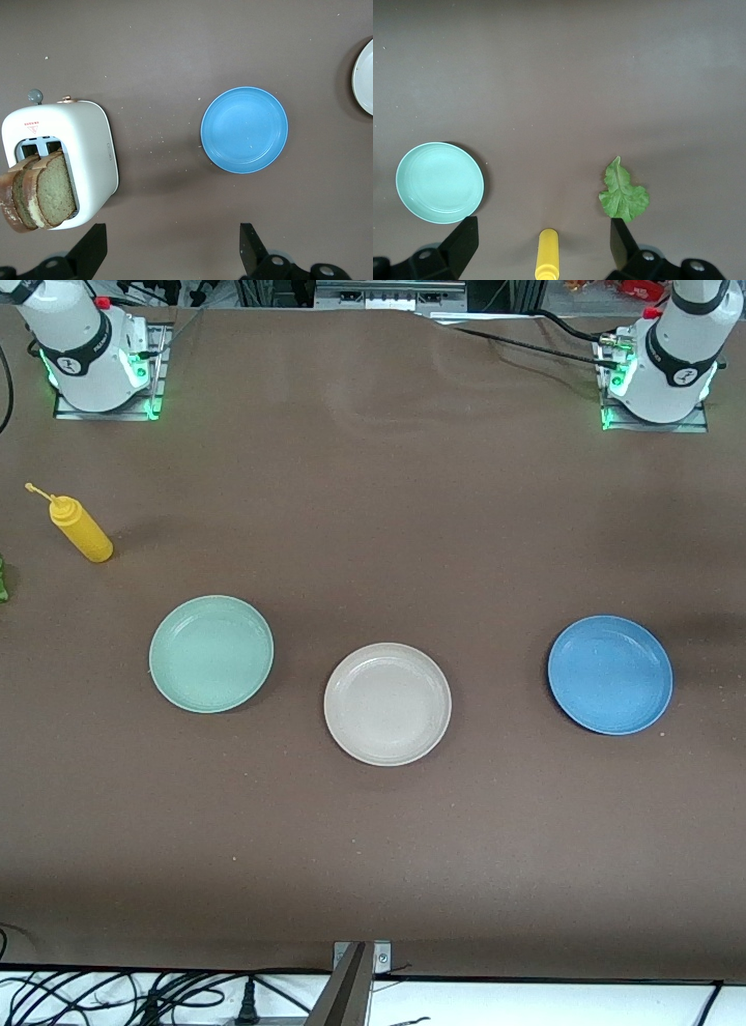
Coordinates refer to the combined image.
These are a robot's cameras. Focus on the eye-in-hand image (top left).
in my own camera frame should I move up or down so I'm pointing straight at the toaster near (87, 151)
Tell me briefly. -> Camera frame says up.
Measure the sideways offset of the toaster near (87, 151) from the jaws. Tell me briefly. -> I'd say 0.167 meters left.
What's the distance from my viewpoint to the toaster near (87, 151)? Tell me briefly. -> Depth: 0.395 meters.
